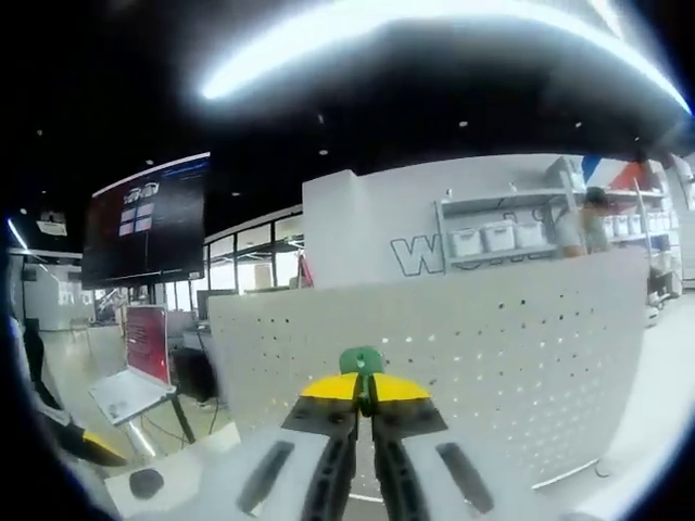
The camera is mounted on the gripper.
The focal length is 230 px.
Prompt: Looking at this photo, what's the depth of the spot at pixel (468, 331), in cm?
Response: 21.3 cm

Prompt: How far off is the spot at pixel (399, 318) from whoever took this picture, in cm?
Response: 23.7 cm

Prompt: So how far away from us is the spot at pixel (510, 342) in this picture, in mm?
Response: 196 mm

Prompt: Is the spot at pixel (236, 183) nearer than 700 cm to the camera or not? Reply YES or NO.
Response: YES

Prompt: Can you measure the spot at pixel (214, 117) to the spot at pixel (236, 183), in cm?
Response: 135.9 cm

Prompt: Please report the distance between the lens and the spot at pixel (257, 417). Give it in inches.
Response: 12.0 in

